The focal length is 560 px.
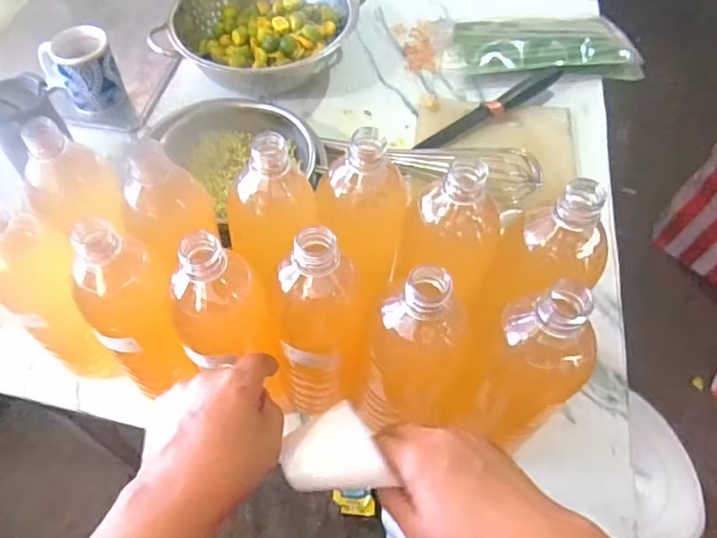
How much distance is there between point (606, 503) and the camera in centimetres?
56.0

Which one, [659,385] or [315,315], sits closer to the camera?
[315,315]

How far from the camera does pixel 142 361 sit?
48.2cm

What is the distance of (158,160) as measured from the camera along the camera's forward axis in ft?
1.39

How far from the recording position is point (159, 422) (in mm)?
348

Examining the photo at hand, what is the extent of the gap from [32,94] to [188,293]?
35.3 cm

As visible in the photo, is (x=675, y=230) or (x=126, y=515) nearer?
(x=126, y=515)

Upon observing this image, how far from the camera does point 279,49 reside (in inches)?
31.20

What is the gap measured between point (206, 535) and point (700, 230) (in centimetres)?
144.7

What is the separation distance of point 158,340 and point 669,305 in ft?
4.84

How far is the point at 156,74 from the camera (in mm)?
862

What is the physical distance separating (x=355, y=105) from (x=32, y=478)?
125.4 cm

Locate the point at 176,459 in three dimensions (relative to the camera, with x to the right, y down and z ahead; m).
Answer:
(-0.111, 0.114, 0.329)

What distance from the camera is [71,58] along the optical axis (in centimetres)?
72.7

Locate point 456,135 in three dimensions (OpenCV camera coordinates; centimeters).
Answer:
(12.5, -17.9, 76.4)

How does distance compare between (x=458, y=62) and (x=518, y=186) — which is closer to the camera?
(x=518, y=186)

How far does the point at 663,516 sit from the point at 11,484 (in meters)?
1.41

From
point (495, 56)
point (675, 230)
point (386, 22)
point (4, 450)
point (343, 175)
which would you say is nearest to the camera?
point (343, 175)

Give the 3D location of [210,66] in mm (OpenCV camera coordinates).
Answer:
(-216, -293, 780)

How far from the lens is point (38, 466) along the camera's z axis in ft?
4.43

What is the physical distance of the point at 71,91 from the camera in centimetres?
75.6

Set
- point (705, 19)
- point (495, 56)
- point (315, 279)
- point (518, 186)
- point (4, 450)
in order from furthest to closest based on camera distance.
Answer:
1. point (705, 19)
2. point (4, 450)
3. point (495, 56)
4. point (518, 186)
5. point (315, 279)

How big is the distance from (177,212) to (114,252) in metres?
0.08
